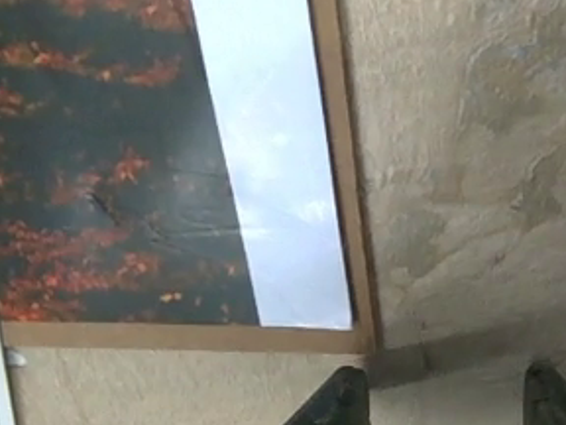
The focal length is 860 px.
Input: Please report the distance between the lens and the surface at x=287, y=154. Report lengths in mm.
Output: Approximately 132 mm.
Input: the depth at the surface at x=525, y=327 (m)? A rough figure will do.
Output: Maybe 0.14 m.
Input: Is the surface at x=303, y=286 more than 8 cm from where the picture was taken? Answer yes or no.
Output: yes
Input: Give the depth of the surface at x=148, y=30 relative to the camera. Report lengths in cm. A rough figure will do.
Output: That's 13 cm.
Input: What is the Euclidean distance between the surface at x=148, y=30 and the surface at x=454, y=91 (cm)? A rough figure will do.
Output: roughly 4 cm
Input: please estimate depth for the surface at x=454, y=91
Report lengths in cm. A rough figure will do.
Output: The camera is 12 cm from the surface at x=454, y=91.
